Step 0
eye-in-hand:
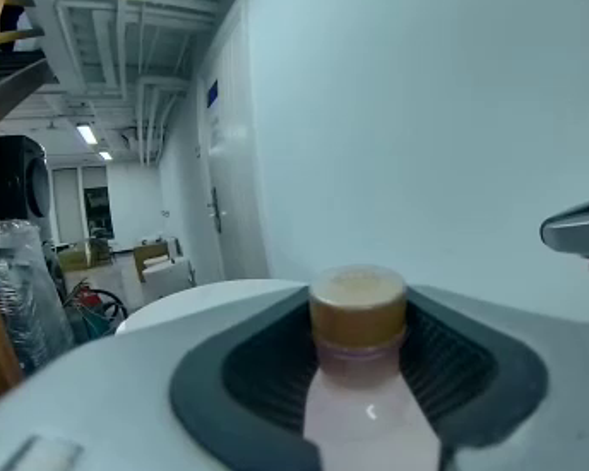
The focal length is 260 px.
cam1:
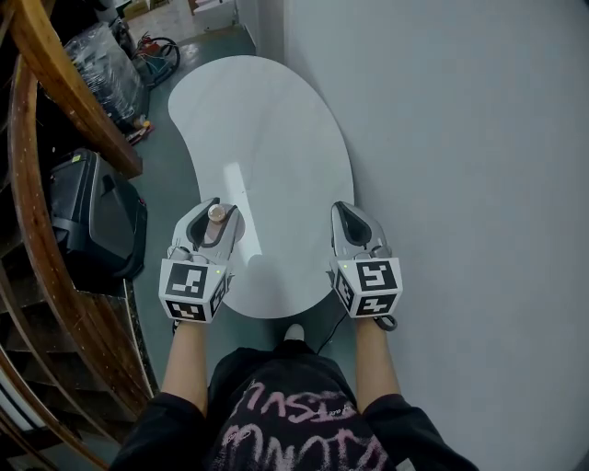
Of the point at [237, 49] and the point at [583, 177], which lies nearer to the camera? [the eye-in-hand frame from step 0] The nearer one is the point at [583, 177].
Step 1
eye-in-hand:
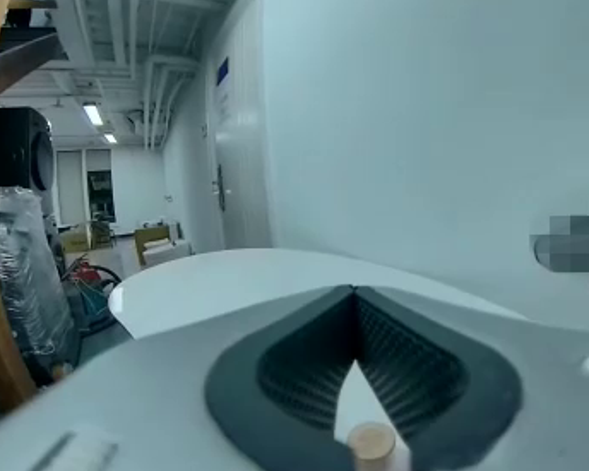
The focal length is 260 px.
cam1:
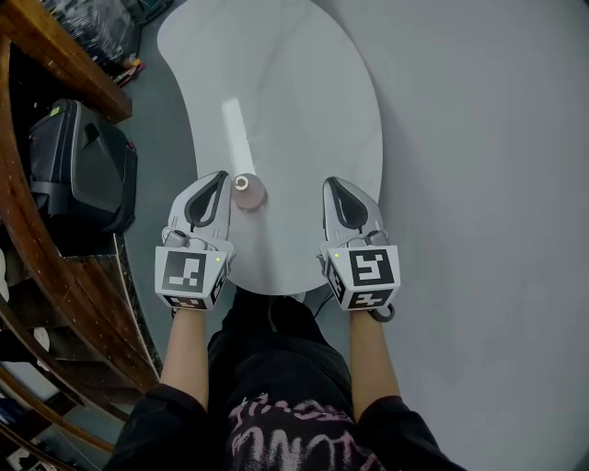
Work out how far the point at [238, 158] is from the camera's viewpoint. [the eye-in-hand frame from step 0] 1.28 metres from the camera.
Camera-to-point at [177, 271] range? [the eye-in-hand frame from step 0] The camera is 3.49 metres from the point at [177, 271].
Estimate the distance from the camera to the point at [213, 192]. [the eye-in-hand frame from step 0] Roughly 1.80 metres from the viewpoint.
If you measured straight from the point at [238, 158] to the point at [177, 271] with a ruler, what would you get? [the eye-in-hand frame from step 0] About 2.69 metres.
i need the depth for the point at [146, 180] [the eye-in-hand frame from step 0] I'd say 3.79 metres.
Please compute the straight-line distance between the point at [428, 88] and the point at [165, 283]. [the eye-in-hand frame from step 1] Close to 0.83 metres.
